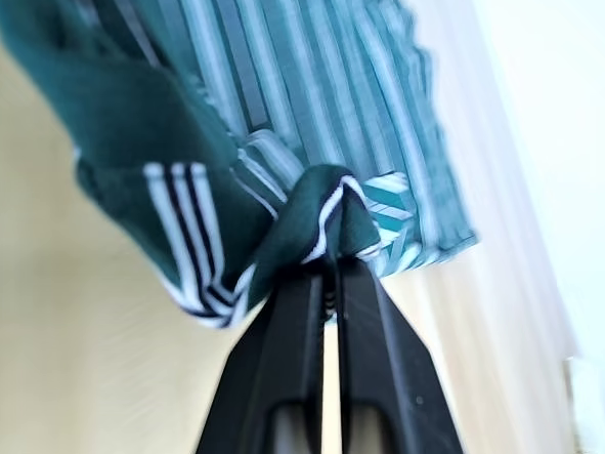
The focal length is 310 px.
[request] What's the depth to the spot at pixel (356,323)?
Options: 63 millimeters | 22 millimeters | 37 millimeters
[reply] 63 millimeters
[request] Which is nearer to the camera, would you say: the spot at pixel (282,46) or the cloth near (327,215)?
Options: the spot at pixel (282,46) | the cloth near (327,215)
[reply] the cloth near (327,215)
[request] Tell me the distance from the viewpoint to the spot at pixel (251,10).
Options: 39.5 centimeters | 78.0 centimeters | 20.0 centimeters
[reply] 20.0 centimeters
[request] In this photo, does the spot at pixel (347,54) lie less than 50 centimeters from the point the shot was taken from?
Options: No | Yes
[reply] Yes
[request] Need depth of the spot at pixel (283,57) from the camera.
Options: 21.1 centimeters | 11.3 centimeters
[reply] 21.1 centimeters
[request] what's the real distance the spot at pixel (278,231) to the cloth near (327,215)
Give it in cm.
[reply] 1.4 centimeters.
